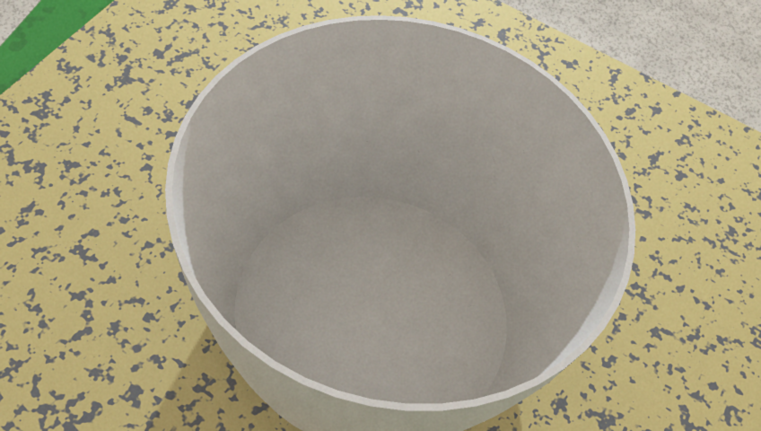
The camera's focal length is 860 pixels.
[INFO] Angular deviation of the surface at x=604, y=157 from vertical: 5°
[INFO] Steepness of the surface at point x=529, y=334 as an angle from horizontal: 76°
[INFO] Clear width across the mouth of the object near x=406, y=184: 13.8 cm
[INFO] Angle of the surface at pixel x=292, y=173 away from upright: 14°
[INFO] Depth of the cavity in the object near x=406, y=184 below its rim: 8.5 cm
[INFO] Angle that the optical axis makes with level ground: 56°
